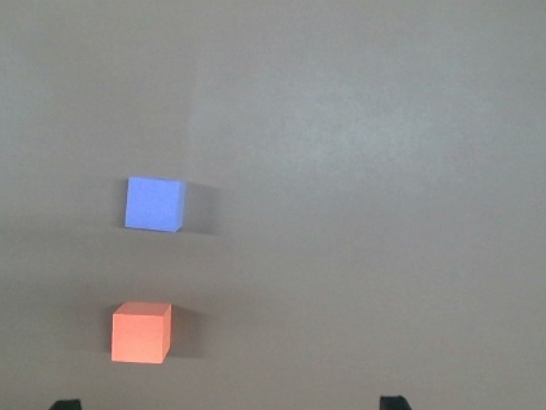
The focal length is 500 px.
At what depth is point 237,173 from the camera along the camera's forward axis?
65.3cm

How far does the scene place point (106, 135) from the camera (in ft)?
2.12

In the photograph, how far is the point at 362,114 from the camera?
65.1 centimetres

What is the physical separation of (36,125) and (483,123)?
57.6cm

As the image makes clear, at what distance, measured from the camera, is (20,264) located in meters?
0.66

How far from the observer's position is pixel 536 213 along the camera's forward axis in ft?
2.19

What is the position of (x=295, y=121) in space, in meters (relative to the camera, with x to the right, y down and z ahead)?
(0.028, -0.107, 0.650)

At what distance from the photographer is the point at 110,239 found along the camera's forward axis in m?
0.66

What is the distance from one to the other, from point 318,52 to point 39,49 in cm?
35.3

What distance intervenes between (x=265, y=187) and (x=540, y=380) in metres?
0.46

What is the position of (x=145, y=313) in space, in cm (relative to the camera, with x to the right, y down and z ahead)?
(-15.8, 13.5, 61.7)

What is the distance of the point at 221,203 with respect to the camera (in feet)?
2.15

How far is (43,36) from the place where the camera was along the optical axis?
63.3 centimetres

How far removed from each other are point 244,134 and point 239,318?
0.24m

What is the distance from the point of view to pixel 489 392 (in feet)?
2.25

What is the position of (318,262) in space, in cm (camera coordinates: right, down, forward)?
(6.0, 7.7, 66.5)

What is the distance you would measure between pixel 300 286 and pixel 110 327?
0.26 meters

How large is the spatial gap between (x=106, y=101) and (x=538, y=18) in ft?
1.84
